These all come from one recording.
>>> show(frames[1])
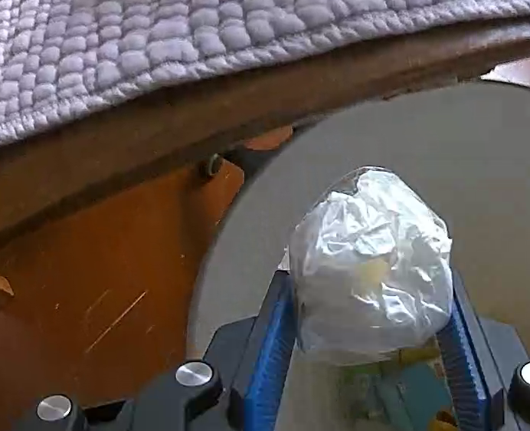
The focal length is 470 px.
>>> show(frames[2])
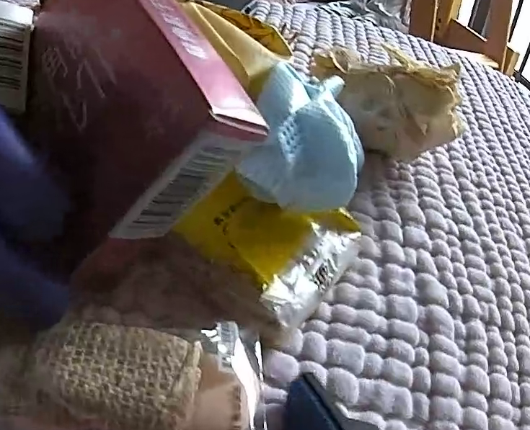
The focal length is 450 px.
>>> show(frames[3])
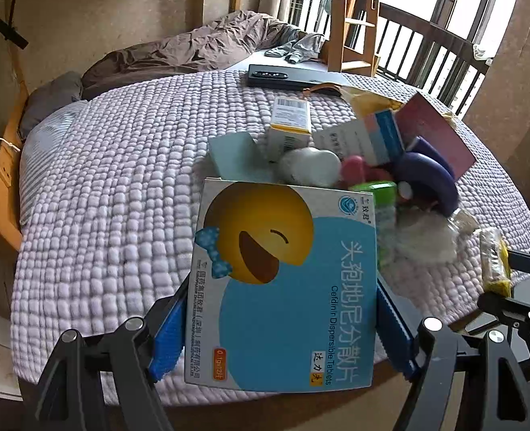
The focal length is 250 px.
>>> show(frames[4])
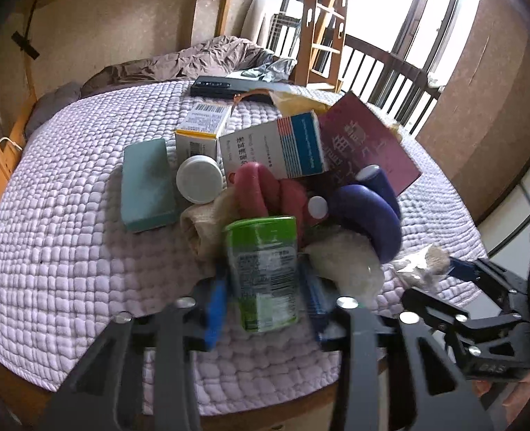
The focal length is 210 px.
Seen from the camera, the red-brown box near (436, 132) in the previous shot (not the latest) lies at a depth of seventeen centimetres.
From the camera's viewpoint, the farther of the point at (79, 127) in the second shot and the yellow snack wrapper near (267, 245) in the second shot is the yellow snack wrapper near (267, 245) in the second shot.
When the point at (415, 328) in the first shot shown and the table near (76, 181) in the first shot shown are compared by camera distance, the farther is the table near (76, 181) in the first shot shown.
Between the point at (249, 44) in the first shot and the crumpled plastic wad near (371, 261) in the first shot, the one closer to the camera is the crumpled plastic wad near (371, 261) in the first shot.
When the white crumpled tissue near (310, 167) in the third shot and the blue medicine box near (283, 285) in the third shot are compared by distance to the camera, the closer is the blue medicine box.
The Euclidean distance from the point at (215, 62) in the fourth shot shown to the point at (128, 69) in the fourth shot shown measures seventy-six centimetres.
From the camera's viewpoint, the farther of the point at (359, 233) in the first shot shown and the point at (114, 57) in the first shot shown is the point at (114, 57) in the first shot shown.
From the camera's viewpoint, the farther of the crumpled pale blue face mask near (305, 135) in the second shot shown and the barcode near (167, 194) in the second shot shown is the crumpled pale blue face mask.
